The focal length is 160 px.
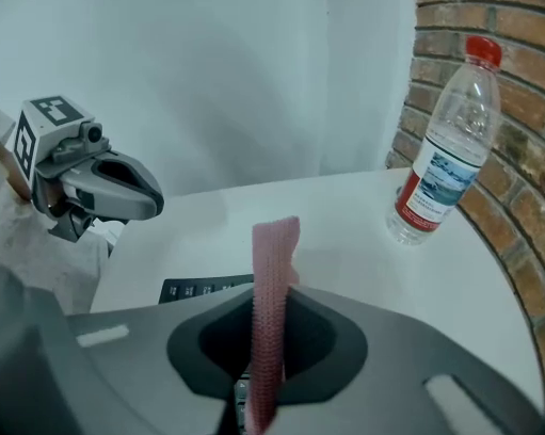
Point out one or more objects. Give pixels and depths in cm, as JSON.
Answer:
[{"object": "cloth", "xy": [274, 253], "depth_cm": 9.4}]

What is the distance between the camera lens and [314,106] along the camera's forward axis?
0.993ft

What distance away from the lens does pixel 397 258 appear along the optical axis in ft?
0.541

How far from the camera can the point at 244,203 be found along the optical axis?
0.256 m

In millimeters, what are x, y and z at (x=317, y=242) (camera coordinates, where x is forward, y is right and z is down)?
(195, 55, 31)

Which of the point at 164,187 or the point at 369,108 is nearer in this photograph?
the point at 369,108

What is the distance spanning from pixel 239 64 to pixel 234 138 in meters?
0.171

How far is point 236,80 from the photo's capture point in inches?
10.68

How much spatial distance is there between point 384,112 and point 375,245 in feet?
1.123

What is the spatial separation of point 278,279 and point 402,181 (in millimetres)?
318

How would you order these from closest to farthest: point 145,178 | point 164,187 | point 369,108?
1. point 145,178
2. point 369,108
3. point 164,187

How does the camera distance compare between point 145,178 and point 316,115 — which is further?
point 316,115

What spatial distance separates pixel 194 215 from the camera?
0.812 ft

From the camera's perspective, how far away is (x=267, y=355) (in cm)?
7.4

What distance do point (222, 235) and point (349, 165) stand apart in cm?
38.4

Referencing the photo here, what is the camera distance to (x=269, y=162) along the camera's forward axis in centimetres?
41.6

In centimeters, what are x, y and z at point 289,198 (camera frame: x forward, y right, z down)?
(25.3, 2.7, -3.0)

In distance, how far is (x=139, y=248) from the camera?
0.211m
